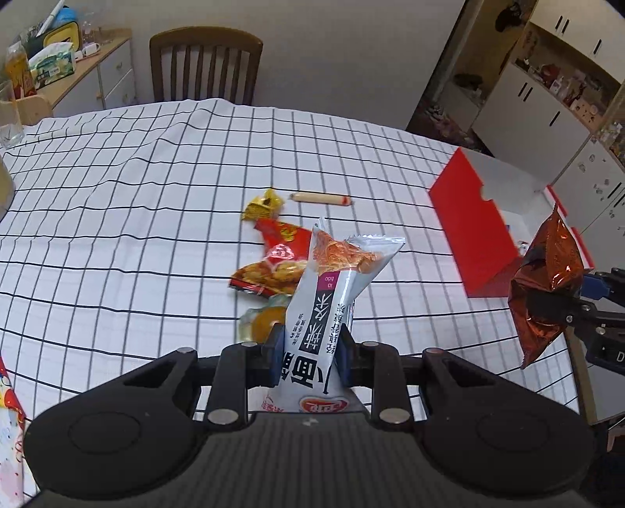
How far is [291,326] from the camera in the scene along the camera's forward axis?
0.132m

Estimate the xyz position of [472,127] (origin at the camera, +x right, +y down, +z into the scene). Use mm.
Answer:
(1521, -1243, 2222)

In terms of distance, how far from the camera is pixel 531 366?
32.8 centimetres

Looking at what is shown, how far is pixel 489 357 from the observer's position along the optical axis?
0.325 meters

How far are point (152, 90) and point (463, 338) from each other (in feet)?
4.403

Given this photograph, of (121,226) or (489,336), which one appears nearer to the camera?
(121,226)

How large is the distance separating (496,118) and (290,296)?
259.9cm

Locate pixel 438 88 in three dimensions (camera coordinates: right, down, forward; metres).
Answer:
(1.384, -1.845, 2.528)

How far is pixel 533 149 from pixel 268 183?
7.315ft

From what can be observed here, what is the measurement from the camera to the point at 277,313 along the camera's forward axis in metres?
0.272

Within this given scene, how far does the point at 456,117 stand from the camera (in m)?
2.406

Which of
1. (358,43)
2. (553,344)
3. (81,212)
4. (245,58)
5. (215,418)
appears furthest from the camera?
(358,43)

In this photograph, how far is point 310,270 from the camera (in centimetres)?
14.4

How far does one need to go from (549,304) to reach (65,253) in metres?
0.479

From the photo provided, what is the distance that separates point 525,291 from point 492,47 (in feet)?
10.903

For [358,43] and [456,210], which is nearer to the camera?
[456,210]

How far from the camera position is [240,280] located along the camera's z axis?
28.2cm

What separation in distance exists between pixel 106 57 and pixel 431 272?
1.079 m

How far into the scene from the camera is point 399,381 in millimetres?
76

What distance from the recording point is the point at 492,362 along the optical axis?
1.055 ft

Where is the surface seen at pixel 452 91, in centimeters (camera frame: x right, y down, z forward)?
(146.9, -173.7, 237.9)

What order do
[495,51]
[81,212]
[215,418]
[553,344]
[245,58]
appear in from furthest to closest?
[495,51], [245,58], [553,344], [81,212], [215,418]

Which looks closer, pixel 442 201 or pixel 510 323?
pixel 510 323
